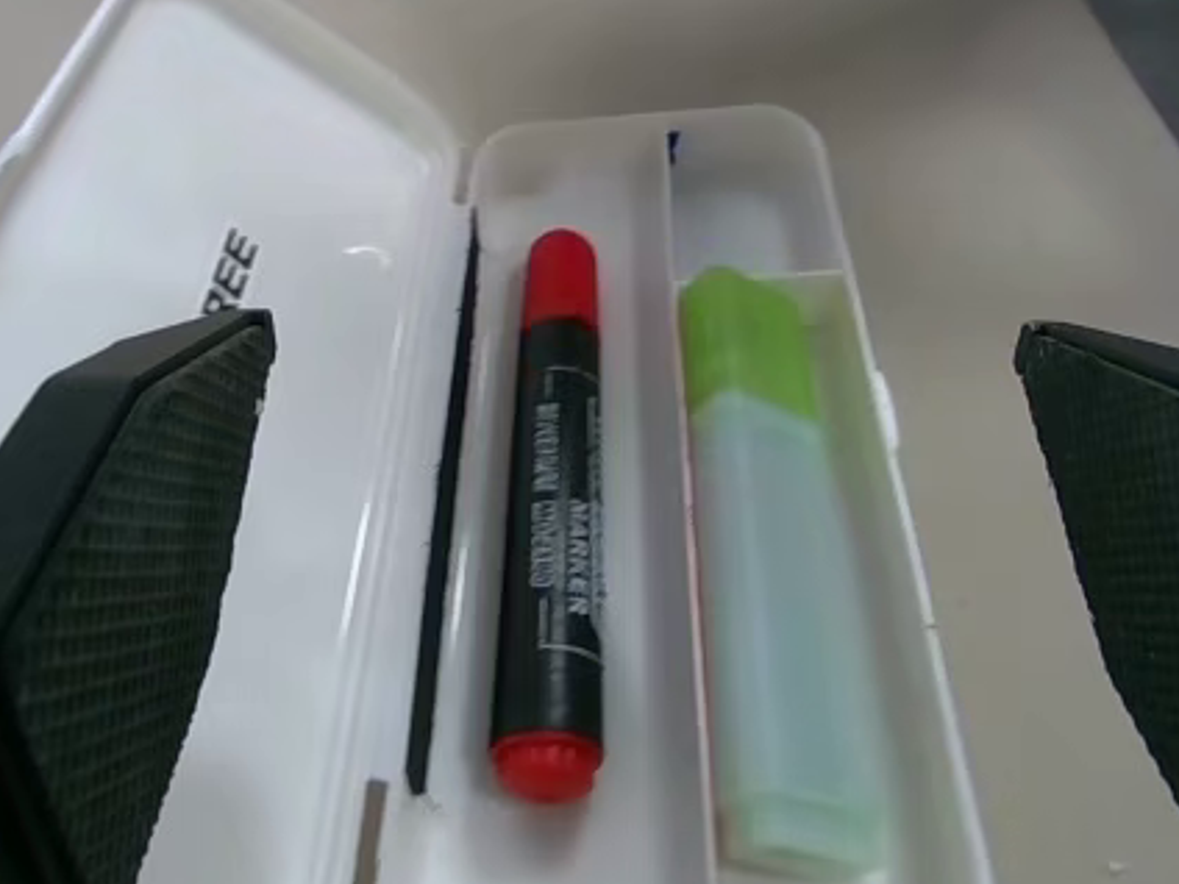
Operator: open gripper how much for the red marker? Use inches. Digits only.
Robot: 0.7
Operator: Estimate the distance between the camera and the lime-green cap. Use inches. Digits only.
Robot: 8.5
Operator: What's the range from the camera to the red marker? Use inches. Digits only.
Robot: 6.9
